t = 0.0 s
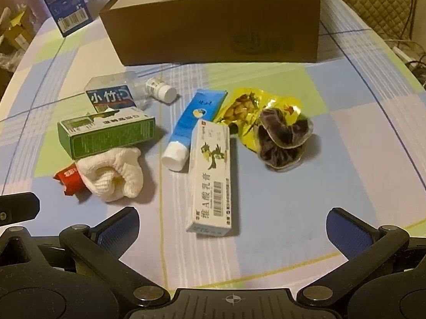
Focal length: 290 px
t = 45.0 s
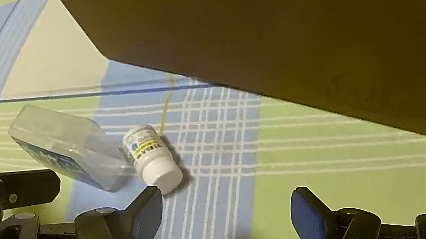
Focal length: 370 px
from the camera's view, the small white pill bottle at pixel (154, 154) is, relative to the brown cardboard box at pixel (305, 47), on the left.
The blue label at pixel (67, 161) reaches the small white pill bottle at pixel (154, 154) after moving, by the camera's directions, 6.2 cm to the right, 0.6 cm up and 0.6 cm forward.
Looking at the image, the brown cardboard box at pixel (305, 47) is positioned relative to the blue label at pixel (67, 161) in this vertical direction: up.
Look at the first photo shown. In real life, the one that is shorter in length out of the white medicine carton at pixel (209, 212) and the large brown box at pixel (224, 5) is the white medicine carton.
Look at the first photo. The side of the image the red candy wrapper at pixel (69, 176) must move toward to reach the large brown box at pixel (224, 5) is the right.
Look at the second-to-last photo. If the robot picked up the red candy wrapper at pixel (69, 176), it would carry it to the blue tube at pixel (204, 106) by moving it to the right in the frame.
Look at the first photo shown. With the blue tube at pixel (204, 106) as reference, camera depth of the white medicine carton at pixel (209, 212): closer.
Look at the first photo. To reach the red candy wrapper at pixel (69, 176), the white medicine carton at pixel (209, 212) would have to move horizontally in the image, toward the left.
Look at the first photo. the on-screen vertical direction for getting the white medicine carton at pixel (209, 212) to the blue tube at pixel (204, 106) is up
